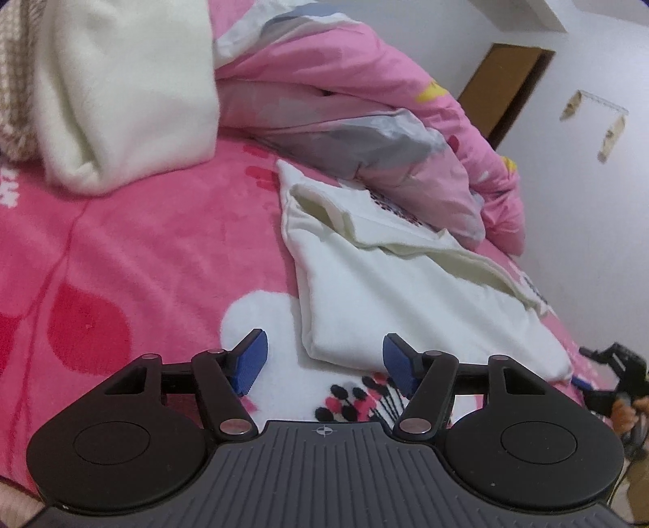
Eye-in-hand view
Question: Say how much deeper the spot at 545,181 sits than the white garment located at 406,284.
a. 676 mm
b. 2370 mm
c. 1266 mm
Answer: c

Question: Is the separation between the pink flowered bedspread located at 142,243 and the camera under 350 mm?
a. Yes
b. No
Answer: a

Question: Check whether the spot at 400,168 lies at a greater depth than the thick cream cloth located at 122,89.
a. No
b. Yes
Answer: b

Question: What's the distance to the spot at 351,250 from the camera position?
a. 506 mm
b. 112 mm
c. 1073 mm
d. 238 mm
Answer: d

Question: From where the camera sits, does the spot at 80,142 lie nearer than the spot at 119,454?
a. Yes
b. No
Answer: b

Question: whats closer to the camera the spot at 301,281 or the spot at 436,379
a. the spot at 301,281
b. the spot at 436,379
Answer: b

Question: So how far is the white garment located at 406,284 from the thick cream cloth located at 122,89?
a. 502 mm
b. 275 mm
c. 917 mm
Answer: b

